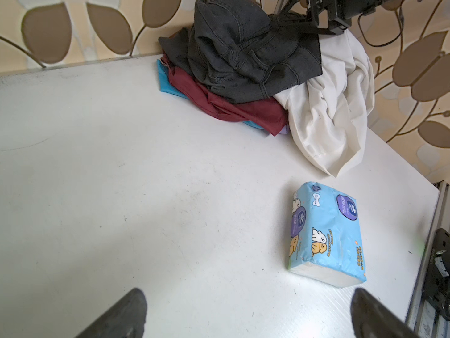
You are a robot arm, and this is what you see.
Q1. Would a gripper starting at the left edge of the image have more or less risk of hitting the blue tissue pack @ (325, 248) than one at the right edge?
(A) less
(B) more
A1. A

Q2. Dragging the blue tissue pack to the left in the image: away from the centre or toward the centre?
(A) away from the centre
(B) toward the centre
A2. B

